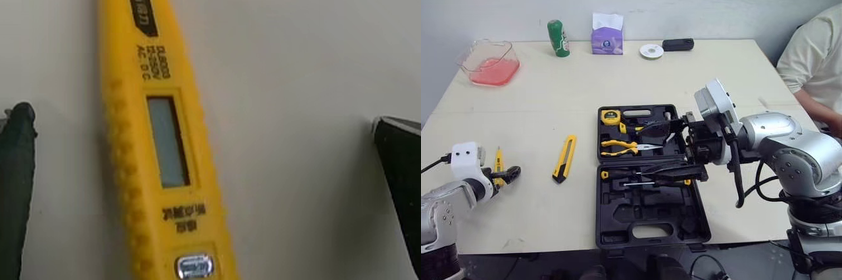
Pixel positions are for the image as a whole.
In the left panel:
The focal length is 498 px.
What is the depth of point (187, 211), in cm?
8.7
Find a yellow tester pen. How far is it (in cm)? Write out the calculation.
Position in the image: (164, 178)
Edges: (108, 125), (200, 106)
Span in pixels = √((200 - 108)² + (125 - 106)²) = 94 px
True span ≈ 1.8 cm
Depth = focal length · true span / span in pixels = 498 · 1.8 / 94 = 9.5 cm
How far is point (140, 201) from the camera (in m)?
0.085
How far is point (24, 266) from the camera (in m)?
0.092
